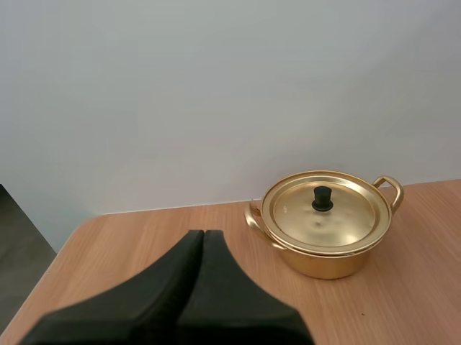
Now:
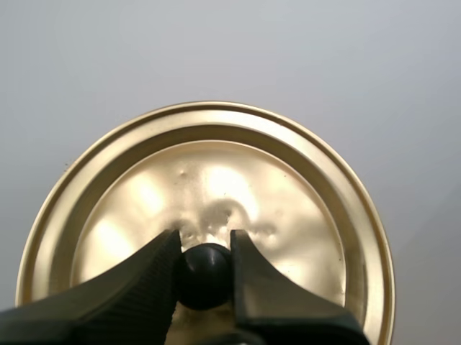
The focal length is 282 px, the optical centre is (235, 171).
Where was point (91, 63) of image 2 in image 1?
out of view
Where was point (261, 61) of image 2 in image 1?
out of view
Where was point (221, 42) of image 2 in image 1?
out of view
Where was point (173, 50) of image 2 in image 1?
out of view
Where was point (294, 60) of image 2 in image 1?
out of view
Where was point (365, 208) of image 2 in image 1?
moved
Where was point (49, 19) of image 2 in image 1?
out of view
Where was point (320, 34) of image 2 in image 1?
out of view
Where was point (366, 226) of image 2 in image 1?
moved
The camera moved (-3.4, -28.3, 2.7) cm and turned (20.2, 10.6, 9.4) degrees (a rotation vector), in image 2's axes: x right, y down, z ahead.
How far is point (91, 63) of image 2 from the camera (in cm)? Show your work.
In image 1: out of view, so can't triangulate
Estimated depth ~ 27.2 cm
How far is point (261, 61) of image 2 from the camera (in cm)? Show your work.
In image 1: out of view, so can't triangulate
Estimated depth ~ 27.7 cm
